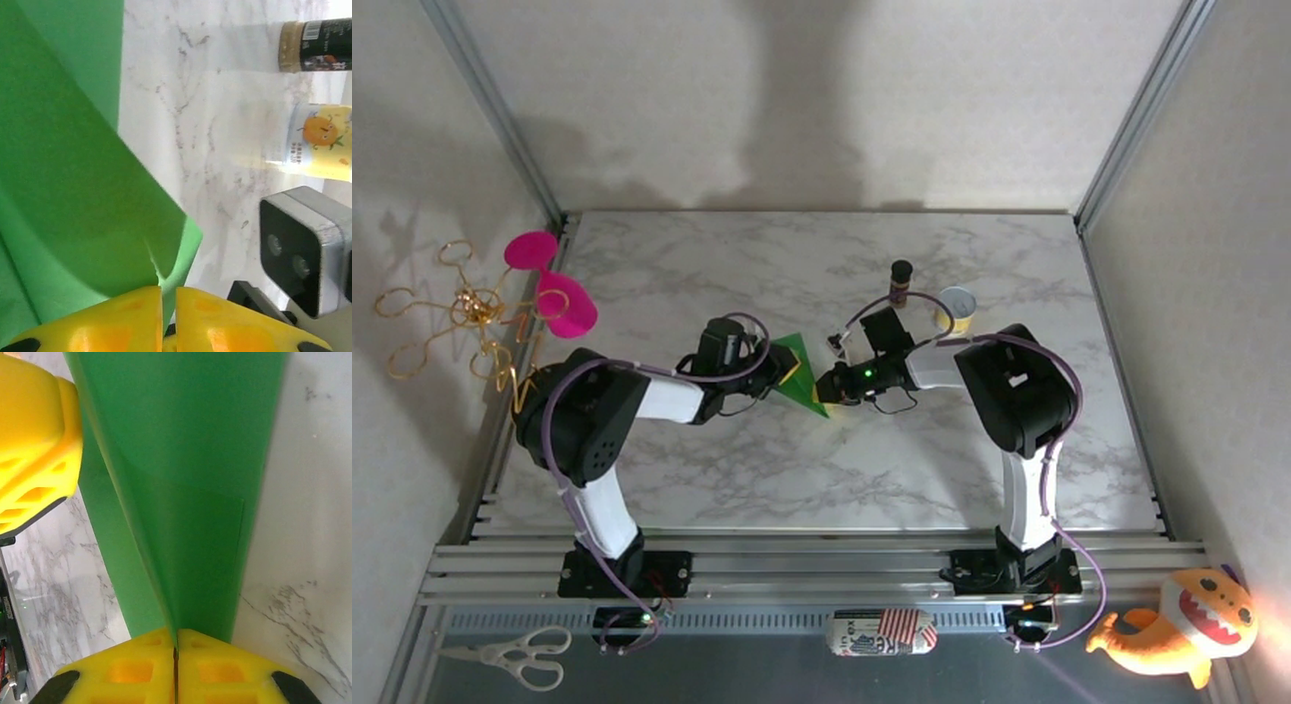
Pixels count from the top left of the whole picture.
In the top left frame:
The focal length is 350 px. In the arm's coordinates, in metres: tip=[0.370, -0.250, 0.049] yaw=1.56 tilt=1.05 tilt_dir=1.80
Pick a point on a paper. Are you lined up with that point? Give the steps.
Paper: at (15, 170)
Spot straight below the gripper: (70, 268)
Error right in the image ≈ -0.023 m
Error up in the image ≈ 0.039 m
Image right, in the arm's axes = (cos(yaw), sin(yaw)) = (cos(1.56), sin(1.56)) = (0.011, 1.000)
Image up, in the arm's axes = (-sin(yaw), cos(yaw)) = (-1.000, 0.011)
Move = error right × image right + error up × image up = -0.023 × (0.011, 1.000) + 0.039 × (-1.000, 0.011) = (-0.039, -0.023) m
Target = tip + move = (0.370, -0.250) + (-0.039, -0.023) = (0.331, -0.273) m
Distance to move = √((-0.039)² + (-0.023)²) = 0.045 m
Lined up (within 0.02 m)? 0.045 ≥ 0.02, so no
